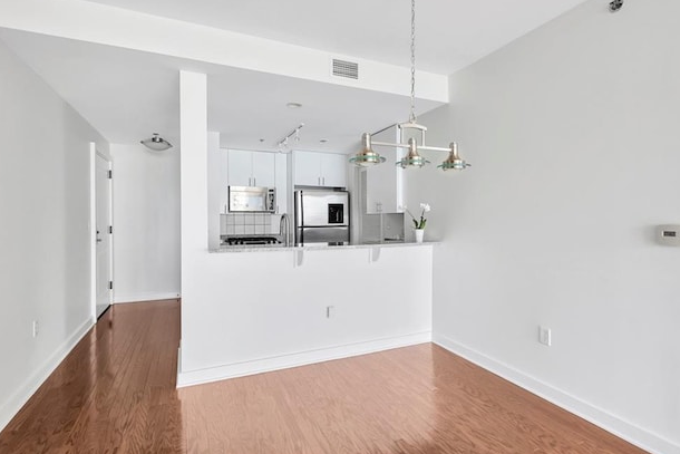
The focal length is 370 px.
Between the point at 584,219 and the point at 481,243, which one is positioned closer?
the point at 584,219

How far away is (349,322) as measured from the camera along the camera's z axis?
3314 millimetres

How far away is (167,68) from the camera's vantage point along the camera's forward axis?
2660mm

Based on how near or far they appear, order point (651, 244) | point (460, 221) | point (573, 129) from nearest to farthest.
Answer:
point (651, 244) → point (573, 129) → point (460, 221)

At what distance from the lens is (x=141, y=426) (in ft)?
7.22

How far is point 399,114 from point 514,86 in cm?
131

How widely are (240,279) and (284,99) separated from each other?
1.64m

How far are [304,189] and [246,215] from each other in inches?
44.3

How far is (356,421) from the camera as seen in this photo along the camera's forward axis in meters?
2.24

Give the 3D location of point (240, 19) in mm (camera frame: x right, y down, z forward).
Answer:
(-658, -1371, 2443)

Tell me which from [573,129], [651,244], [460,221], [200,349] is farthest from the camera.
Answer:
[460,221]

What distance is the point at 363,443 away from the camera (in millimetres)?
2026

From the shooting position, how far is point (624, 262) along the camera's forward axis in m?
2.07

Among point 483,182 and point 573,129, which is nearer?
point 573,129

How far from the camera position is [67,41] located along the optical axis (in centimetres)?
224

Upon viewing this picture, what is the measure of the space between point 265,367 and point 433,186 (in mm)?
2259

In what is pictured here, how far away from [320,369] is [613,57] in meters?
2.89

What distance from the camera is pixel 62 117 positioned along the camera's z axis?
3.30 m

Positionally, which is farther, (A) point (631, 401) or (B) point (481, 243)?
(B) point (481, 243)

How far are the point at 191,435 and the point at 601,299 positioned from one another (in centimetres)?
251

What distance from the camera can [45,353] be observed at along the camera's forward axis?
288 cm

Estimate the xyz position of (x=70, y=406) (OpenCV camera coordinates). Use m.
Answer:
(-1.75, 1.16, 2.45)

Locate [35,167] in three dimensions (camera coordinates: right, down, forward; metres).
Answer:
(-2.18, -0.42, 2.69)
